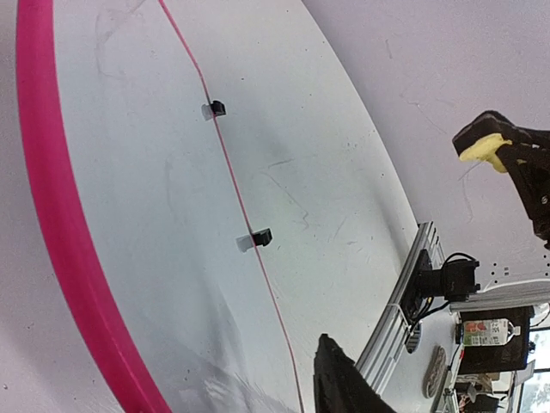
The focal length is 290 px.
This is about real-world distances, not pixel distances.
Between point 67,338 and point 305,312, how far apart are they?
0.292m

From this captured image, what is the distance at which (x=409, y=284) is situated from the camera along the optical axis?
56.4 cm

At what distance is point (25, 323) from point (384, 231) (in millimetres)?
589

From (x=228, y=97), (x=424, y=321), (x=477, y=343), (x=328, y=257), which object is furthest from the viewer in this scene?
(x=477, y=343)

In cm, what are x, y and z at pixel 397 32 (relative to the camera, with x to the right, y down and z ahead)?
(28.3, -36.7, 52.3)

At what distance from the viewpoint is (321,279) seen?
41.1 centimetres

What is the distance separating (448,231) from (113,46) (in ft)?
2.657

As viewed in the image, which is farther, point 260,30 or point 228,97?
point 260,30

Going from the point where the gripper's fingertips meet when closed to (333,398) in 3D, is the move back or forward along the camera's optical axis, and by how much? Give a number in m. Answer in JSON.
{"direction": "back", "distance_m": 0.018}

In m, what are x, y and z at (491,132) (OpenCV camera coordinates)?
(0.142, -0.044, 0.145)

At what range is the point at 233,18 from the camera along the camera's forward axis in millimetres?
412

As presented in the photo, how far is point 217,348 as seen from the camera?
0.283m

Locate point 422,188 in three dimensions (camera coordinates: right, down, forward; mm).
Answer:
(391, -31, 670)

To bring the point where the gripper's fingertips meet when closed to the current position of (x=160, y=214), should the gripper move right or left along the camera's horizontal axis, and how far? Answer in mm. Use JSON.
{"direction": "left", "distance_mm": 107}

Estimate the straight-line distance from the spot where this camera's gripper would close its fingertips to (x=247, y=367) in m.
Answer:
0.250

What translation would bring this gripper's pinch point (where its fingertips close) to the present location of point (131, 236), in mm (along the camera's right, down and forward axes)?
(-128, -19, 161)

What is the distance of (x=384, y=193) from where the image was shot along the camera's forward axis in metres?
0.597

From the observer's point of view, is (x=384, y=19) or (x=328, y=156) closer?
(x=328, y=156)

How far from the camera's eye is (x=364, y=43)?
579 millimetres

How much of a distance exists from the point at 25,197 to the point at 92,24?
0.212 meters

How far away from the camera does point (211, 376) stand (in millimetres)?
270

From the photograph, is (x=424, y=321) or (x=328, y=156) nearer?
(x=328, y=156)

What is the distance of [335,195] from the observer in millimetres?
473

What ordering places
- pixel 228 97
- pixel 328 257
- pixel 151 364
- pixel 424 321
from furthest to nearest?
pixel 424 321, pixel 328 257, pixel 228 97, pixel 151 364

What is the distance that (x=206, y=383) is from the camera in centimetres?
26.4

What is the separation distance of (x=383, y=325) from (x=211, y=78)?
0.508 m

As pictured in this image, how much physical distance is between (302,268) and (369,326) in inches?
7.98
